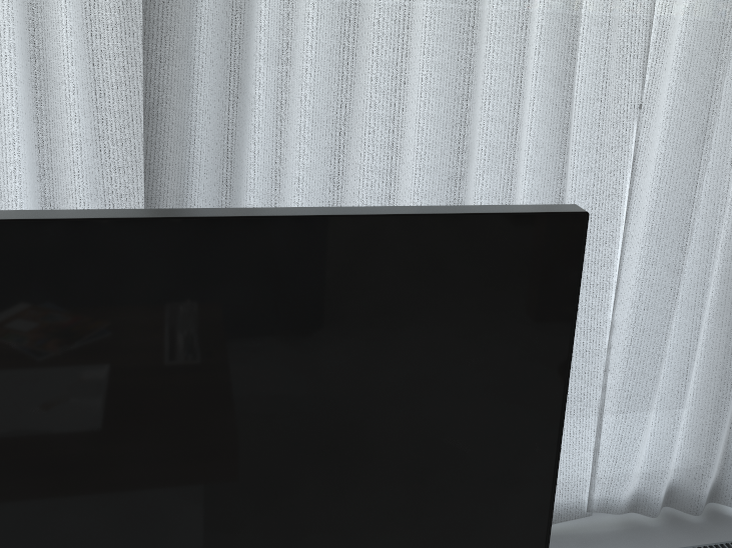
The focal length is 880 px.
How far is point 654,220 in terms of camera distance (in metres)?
2.15

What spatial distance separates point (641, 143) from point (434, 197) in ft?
1.69

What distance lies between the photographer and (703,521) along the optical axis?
2447mm

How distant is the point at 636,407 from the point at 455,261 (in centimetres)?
188

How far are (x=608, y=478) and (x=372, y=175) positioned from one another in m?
1.07

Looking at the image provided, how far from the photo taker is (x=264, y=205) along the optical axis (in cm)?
190

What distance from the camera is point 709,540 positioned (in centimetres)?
237

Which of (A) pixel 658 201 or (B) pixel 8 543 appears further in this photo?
(A) pixel 658 201

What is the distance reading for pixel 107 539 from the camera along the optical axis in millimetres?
572

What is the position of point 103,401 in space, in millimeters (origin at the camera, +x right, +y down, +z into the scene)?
(-153, 73, 539)

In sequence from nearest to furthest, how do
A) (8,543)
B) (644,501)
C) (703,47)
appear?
(8,543)
(703,47)
(644,501)

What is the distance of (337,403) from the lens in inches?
22.6

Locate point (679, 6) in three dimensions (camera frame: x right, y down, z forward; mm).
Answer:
(723, -615, 1952)

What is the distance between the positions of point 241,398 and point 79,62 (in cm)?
139

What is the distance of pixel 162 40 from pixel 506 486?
4.42 feet

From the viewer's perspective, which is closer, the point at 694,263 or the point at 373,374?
the point at 373,374

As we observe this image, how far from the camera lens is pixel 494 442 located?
0.61 metres

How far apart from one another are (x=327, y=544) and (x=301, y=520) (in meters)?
0.03

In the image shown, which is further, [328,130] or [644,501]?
[644,501]

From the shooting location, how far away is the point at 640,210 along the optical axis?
6.92 feet

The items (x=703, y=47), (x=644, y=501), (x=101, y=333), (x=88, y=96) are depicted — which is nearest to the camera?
(x=101, y=333)

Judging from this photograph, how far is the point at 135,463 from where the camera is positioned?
0.56 metres

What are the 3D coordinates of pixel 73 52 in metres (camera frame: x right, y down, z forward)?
(-0.58, -0.44, 1.76)
